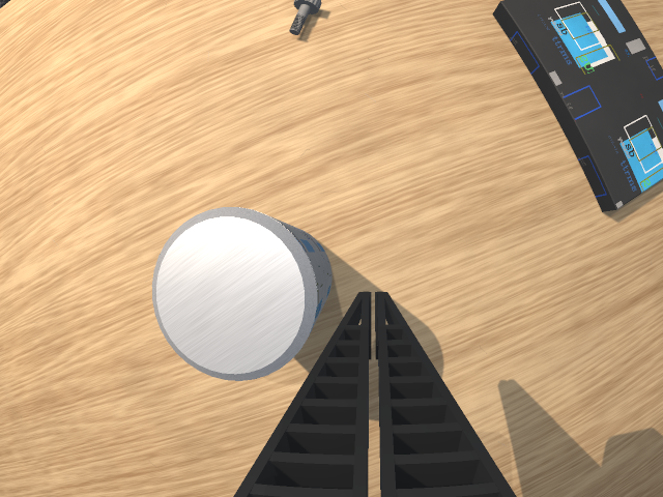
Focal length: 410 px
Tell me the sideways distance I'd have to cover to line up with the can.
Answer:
Approximately 48 millimetres to the left.
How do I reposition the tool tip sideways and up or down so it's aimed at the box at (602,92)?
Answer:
Jog 170 millimetres to the right and 59 millimetres up.
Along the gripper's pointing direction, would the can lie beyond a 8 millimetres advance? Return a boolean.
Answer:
true
